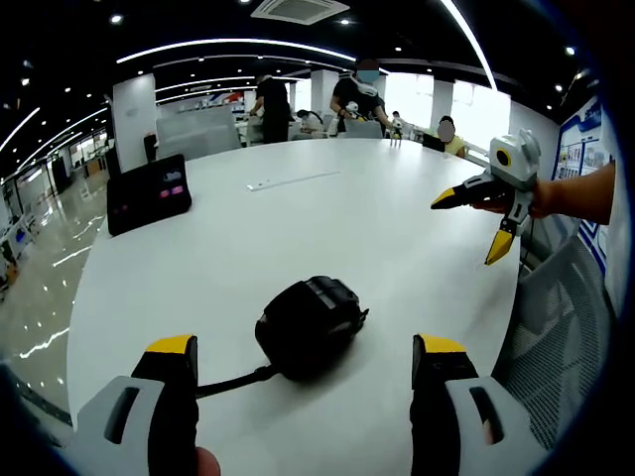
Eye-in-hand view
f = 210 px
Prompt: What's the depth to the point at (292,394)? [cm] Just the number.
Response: 15.6

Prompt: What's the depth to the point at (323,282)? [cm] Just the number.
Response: 15.6

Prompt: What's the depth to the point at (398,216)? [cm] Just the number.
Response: 43.4

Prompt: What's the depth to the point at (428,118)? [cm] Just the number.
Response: 428.3

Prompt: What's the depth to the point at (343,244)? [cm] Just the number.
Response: 34.3

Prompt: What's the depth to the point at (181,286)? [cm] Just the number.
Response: 25.2

